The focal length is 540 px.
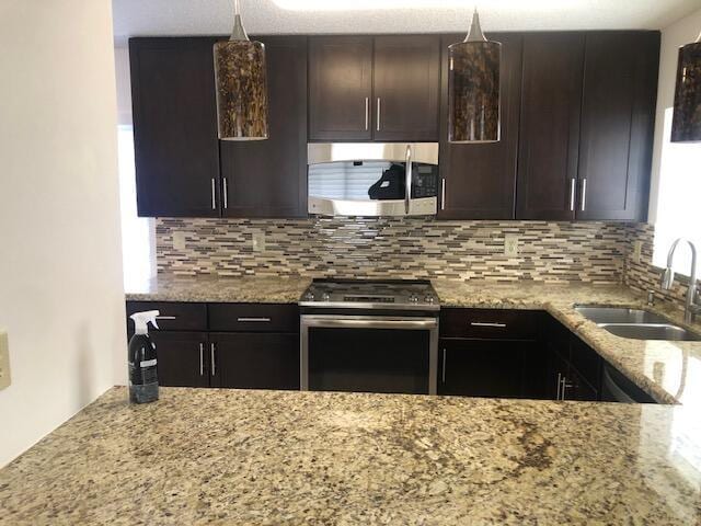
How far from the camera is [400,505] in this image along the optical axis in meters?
0.92

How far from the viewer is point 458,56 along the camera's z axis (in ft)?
3.49

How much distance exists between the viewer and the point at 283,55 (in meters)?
3.01

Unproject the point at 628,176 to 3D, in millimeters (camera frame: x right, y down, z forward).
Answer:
(1537, -476, 2975)

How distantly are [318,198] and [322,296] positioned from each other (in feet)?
1.82

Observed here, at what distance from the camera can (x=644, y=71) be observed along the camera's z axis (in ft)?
9.48

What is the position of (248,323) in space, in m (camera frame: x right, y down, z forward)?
(-0.56, 0.33, 2.94)

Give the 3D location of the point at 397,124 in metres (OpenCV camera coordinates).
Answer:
(0.26, -0.77, 3.01)

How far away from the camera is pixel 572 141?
297 centimetres

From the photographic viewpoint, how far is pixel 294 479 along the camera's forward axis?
1.00 m

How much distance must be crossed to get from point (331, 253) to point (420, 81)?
116cm

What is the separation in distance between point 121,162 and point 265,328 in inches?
61.1

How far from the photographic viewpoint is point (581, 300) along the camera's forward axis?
9.34 ft

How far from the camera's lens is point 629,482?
0.99 metres

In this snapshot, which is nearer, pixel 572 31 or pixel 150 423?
pixel 150 423

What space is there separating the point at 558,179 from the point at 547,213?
0.64 ft

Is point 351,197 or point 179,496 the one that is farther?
point 351,197

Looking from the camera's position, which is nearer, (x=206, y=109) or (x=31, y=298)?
(x=31, y=298)

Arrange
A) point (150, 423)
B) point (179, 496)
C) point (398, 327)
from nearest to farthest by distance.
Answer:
point (179, 496), point (150, 423), point (398, 327)

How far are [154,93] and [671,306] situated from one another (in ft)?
9.81

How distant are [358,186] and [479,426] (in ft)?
6.46

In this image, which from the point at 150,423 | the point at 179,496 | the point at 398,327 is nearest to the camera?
the point at 179,496

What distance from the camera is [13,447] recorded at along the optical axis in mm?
1057
